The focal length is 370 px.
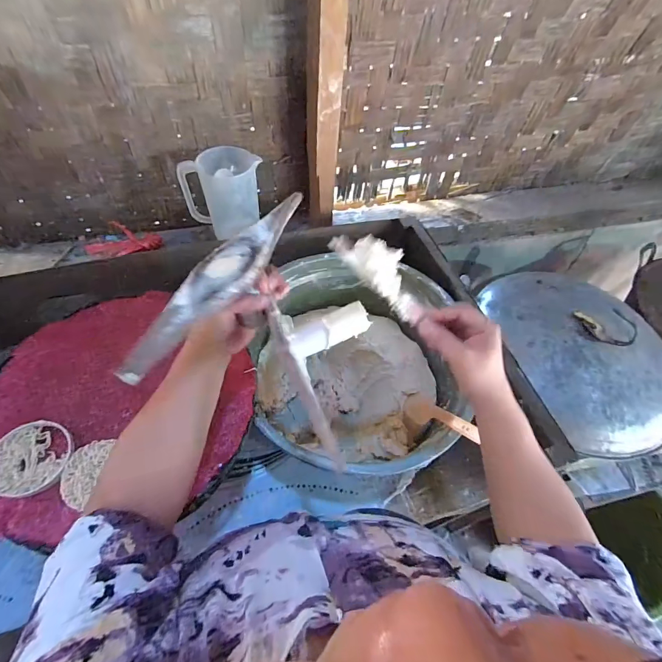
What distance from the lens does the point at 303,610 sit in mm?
264

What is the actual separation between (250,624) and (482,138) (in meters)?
1.016

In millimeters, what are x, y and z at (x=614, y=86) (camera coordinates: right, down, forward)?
(655, -565, 853)

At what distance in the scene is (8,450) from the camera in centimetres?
43.7

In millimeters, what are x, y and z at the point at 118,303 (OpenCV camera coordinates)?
(-326, -42, 565)

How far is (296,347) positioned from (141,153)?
58.3cm

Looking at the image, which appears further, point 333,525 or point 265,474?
point 265,474

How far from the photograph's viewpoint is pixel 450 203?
0.998 metres

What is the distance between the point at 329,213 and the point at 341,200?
0.149m

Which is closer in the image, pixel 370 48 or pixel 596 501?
pixel 370 48

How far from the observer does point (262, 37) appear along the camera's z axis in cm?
59.6

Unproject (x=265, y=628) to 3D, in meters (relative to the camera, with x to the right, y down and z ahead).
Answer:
(-0.044, 0.200, 0.248)

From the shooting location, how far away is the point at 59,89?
58.3cm

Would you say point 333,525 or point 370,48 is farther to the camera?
point 370,48

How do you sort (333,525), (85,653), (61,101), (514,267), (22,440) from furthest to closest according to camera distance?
1. (514,267)
2. (61,101)
3. (22,440)
4. (333,525)
5. (85,653)

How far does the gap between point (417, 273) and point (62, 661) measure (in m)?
0.661

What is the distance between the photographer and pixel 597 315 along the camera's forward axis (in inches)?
29.72

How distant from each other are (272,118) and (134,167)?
0.286 metres

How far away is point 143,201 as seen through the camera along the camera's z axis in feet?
2.580

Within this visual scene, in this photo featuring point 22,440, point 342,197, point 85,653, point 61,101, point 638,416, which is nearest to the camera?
point 85,653

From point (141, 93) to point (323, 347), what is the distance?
22.23 inches

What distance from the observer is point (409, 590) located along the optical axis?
0.278 meters

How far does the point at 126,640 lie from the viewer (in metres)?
0.211
